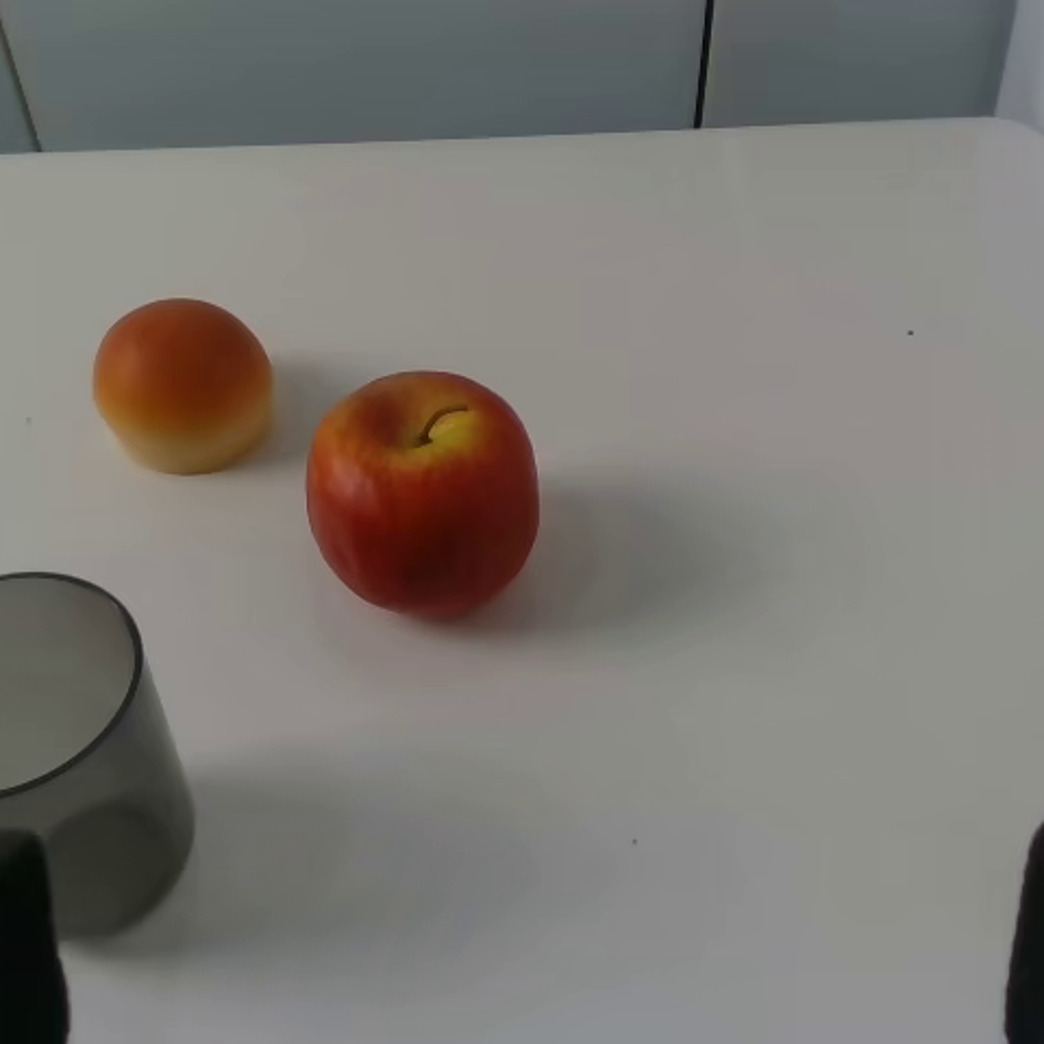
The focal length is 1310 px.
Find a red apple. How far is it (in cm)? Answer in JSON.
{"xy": [425, 496], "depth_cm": 41.1}
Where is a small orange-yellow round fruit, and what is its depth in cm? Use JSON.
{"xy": [181, 383], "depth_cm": 48.3}
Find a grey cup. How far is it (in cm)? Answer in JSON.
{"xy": [22, 738], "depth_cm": 38.6}
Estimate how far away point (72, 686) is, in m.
0.38
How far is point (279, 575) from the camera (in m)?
0.48
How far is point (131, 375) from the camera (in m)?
0.48
